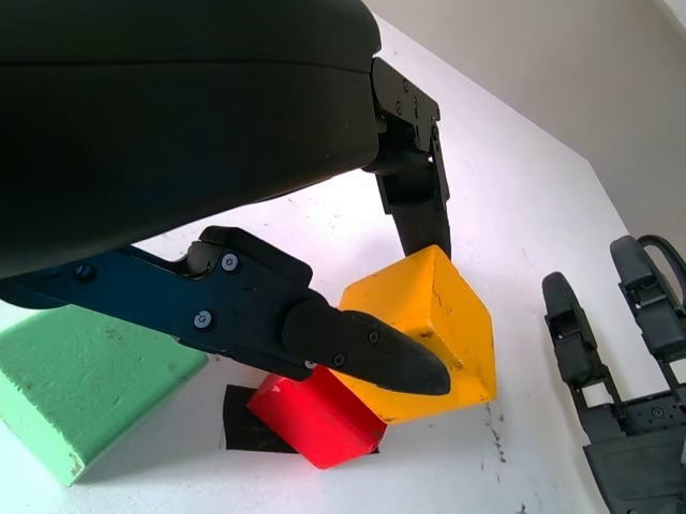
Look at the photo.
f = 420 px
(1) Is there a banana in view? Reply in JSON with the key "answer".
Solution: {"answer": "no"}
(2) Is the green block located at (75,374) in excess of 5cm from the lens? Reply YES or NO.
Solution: YES.
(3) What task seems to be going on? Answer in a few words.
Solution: picking up or stacking blocks
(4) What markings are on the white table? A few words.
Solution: small dark scuffs and specks
